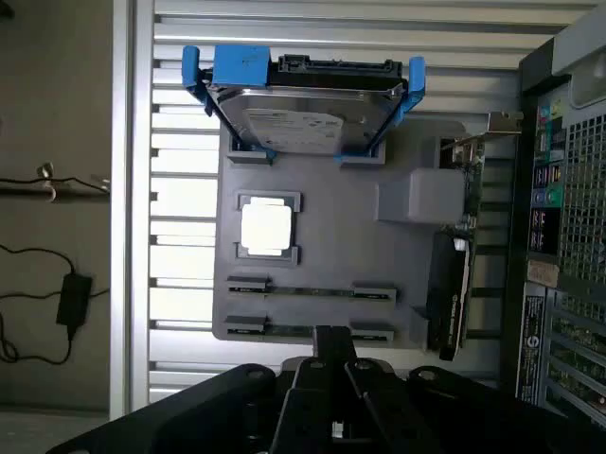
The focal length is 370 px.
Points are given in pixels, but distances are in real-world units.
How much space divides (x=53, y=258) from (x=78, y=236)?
114 millimetres

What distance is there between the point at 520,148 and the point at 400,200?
0.484 ft

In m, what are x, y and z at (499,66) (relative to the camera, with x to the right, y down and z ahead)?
(0.177, -0.148, 0.331)

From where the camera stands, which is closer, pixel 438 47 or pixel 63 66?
pixel 438 47

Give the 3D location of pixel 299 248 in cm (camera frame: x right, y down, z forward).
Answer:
(-0.2, 1.5, 33.2)

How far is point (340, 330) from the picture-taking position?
147 millimetres

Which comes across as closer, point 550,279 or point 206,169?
point 550,279

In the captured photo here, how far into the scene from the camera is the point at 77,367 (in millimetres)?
1254

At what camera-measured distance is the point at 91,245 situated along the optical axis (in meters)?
1.230

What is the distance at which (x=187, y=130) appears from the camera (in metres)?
0.341

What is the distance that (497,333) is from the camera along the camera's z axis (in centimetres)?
34.1

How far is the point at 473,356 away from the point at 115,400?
1.110ft

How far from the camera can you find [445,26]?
1.086 feet

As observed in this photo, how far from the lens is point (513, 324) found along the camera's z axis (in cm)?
32.3

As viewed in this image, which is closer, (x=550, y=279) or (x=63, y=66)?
(x=550, y=279)

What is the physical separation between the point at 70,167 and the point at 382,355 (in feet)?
4.191

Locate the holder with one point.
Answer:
[331, 235]

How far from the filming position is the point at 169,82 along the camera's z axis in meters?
0.340
